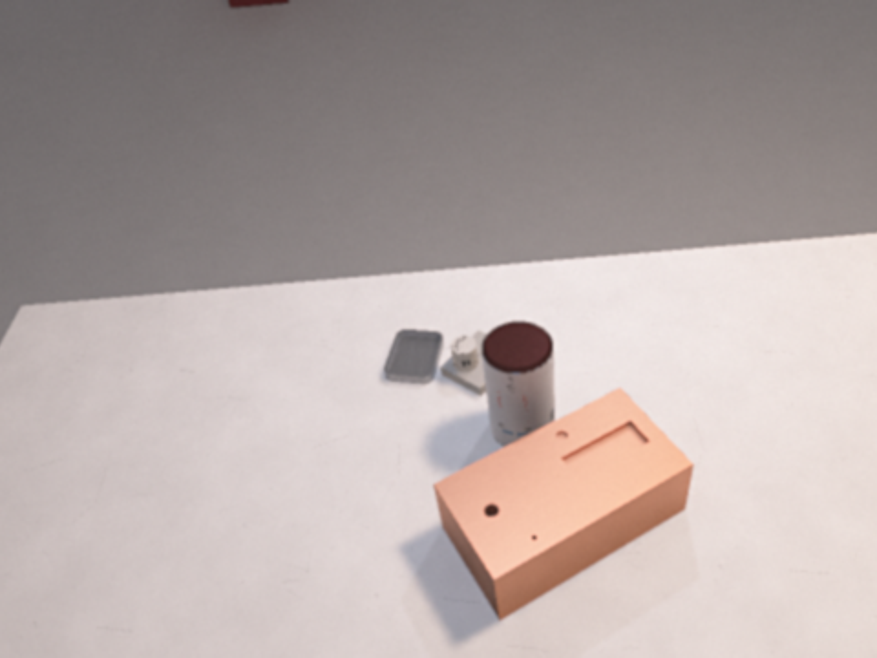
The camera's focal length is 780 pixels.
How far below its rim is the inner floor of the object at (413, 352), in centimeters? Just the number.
0.8
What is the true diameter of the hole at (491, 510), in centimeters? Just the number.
1.3
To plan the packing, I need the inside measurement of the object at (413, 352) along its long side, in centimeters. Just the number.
6.3
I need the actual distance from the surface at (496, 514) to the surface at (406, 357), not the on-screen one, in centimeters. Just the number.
26.1
